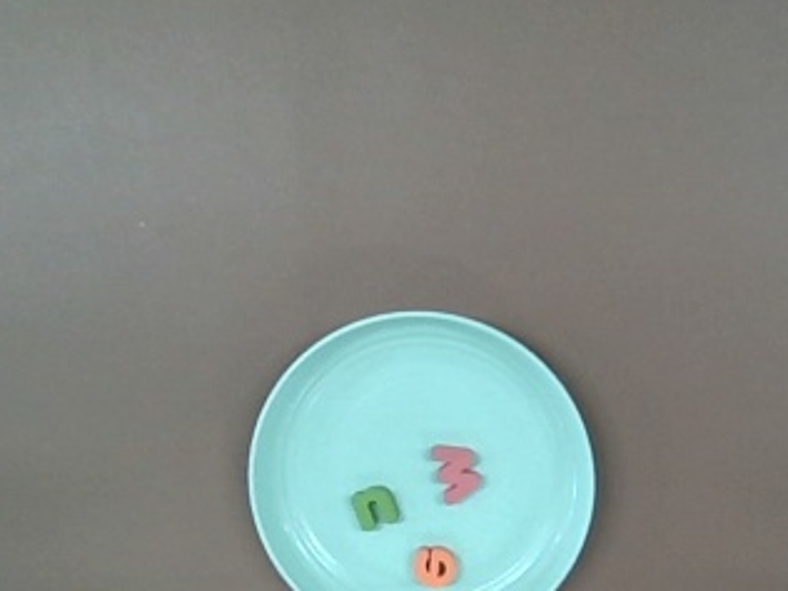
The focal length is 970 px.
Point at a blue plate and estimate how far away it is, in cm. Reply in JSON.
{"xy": [350, 492], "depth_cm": 57.2}
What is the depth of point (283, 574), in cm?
56.8
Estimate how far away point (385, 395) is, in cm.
56.0
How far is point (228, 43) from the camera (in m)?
0.533
